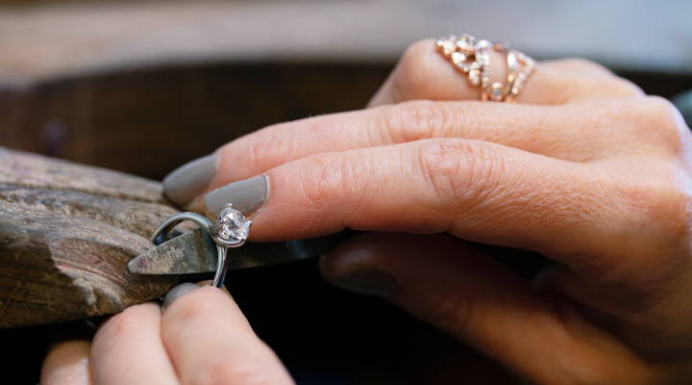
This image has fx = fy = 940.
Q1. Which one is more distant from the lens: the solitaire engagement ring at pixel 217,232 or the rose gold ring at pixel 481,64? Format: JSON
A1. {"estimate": "rose gold ring"}

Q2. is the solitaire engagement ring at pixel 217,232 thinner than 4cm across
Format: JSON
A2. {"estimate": true}

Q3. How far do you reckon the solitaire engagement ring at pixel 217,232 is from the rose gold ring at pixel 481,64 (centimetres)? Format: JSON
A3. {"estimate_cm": 8.0}

